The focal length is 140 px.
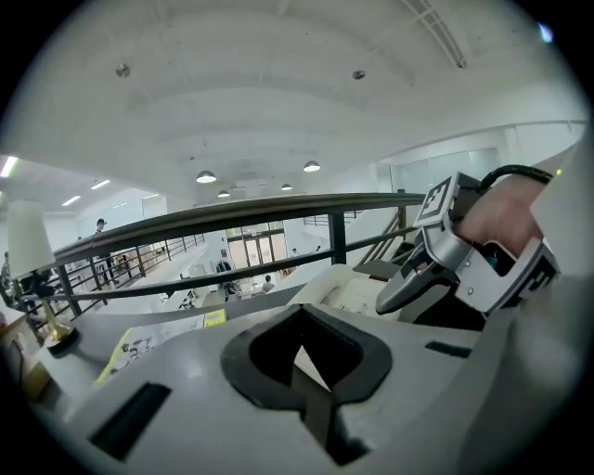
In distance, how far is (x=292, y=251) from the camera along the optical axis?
7915 millimetres

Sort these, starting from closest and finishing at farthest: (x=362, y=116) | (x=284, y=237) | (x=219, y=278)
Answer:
1. (x=219, y=278)
2. (x=362, y=116)
3. (x=284, y=237)

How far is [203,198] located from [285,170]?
160.81 inches

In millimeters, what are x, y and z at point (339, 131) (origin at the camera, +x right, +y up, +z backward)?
(1372, 3507, -3953)

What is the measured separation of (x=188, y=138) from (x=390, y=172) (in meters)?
6.682

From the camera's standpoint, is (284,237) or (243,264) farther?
(284,237)

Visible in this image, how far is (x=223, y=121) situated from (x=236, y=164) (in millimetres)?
2316

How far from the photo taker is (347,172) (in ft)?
15.354

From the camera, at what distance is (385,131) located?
9.209 ft

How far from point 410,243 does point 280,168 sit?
227.77 inches

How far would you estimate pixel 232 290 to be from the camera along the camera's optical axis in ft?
19.014

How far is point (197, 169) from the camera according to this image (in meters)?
4.479

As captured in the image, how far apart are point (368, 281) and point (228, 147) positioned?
17.208ft

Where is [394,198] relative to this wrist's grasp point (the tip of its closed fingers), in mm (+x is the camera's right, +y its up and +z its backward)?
(537, 267, -576)

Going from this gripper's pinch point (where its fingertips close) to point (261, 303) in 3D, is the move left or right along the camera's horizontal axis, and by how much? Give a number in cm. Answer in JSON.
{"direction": "left", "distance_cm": 11.2}

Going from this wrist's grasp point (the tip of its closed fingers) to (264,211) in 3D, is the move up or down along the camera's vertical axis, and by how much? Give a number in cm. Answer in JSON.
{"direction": "up", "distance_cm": 13.2}

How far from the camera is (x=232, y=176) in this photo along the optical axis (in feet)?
18.706

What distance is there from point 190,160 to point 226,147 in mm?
1432

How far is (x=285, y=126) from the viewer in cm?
351.3

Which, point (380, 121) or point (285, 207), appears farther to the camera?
point (380, 121)

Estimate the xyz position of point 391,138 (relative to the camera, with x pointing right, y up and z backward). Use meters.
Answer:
(2.388, 2.503, -2.780)

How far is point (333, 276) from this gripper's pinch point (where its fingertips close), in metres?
0.189

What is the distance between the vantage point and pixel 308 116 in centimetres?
319.7

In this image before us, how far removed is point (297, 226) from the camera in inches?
311.70

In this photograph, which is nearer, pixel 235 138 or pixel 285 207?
pixel 285 207

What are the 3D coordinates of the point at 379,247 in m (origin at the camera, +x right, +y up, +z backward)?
(1.784, -0.251, -2.837)

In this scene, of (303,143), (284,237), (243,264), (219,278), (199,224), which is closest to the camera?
(199,224)
